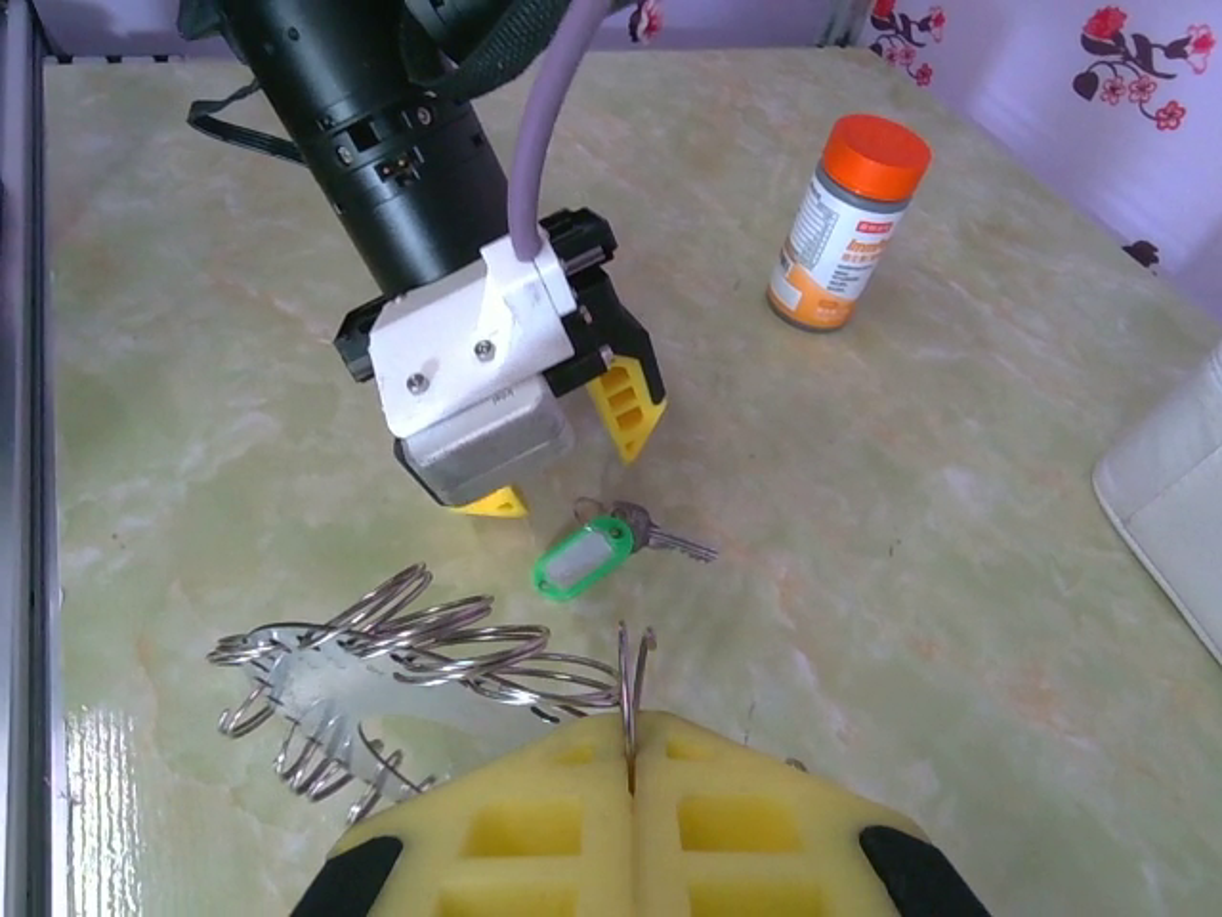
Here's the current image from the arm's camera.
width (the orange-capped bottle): 0.05 m
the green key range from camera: 0.31 m
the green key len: 0.05 m
